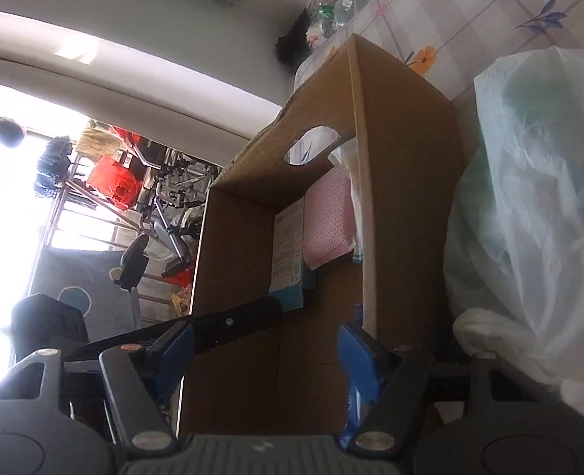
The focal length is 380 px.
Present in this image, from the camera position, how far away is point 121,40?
1438mm

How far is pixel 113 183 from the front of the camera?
99.86 inches

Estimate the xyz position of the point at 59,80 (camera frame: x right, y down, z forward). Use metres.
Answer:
(-1.188, -0.834, 1.583)

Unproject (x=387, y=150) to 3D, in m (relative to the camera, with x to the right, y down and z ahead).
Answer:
(0.059, -0.053, 0.224)

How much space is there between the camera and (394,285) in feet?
0.62

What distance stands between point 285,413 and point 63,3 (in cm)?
194.3

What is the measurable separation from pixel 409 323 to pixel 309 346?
0.22m

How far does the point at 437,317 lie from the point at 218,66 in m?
1.75

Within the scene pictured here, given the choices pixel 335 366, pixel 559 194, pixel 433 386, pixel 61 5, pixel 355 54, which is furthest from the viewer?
pixel 61 5

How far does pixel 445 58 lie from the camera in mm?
327

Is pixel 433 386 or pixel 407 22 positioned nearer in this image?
pixel 433 386

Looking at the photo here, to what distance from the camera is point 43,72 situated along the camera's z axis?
60.52 inches

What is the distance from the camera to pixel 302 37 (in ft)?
5.99

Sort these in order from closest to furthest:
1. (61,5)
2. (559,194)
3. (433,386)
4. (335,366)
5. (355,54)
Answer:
(433,386), (559,194), (355,54), (335,366), (61,5)

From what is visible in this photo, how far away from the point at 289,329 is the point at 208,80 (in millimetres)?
1554

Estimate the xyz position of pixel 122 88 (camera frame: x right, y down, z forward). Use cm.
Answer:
(-86.8, -78.4, 172.4)

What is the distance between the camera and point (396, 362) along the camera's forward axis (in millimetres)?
95

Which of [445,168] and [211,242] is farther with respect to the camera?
[211,242]

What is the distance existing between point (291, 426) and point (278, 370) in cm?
7.3

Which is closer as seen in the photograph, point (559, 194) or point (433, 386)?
point (433, 386)

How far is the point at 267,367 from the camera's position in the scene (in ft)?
1.38

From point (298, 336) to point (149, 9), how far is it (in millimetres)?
1840

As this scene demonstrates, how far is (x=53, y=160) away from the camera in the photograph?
2.45 m
